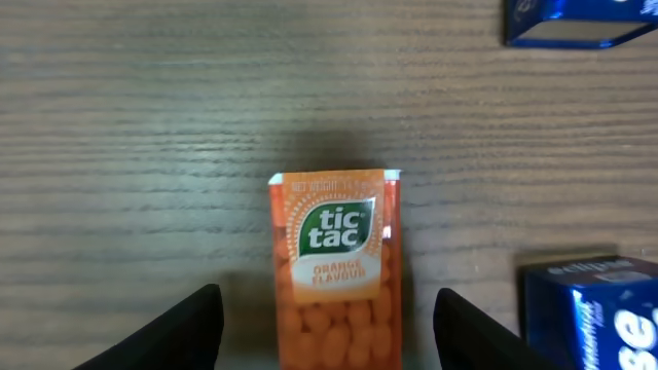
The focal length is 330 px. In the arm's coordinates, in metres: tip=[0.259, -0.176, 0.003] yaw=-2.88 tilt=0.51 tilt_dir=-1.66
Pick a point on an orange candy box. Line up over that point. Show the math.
Orange candy box: at (334, 272)
Spot straight below the gripper: (322, 309)
Offset right in the picture ≈ 0.000 m
Offset up in the picture ≈ 0.016 m
Picture right, in the arm's axes = (cos(yaw), sin(yaw)) = (cos(-2.88), sin(-2.88)) = (-0.966, -0.259)
Picture up, in the arm's axes = (-sin(yaw), cos(yaw)) = (0.259, -0.966)
Move = offset right * picture right + offset up * picture up = 0.000 * (-0.966, -0.259) + 0.016 * (0.259, -0.966) = (0.004, -0.015) m
Target = tip + move = (0.259, -0.176) + (0.004, -0.015) = (0.263, -0.191) m
Length of the move = sqrt(0.004^2 + (-0.015)^2) = 0.016 m
Lined up before moving (within 0.02 m)? 0.016 < 0.02, so yes
